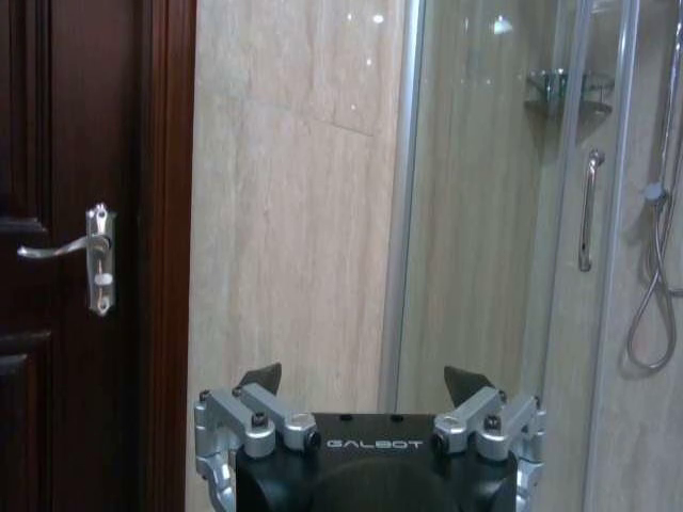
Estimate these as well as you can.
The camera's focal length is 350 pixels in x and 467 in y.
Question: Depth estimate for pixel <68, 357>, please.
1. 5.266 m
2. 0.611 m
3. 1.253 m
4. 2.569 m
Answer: 2. 0.611 m

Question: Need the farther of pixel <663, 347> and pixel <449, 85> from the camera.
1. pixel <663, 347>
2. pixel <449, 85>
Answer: 1. pixel <663, 347>

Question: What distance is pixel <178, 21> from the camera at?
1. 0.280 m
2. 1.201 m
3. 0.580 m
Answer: 3. 0.580 m

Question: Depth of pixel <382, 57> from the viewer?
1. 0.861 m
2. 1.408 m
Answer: 1. 0.861 m

